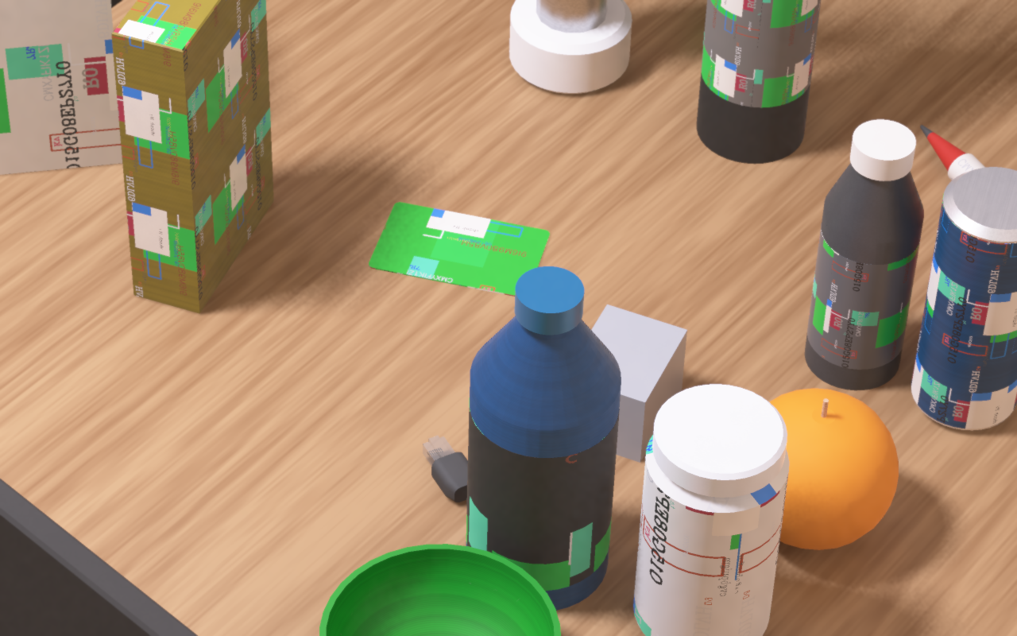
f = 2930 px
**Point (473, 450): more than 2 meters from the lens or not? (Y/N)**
N.

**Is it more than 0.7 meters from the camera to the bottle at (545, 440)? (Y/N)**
Y.

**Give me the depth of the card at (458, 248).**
1.55 meters.

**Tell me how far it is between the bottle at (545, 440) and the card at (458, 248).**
0.28 meters.

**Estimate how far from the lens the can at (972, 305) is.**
1.40 meters.

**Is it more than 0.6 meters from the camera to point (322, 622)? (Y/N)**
Y.

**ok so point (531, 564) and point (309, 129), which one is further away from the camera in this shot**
Point (309, 129).

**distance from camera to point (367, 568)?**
1.33 meters.

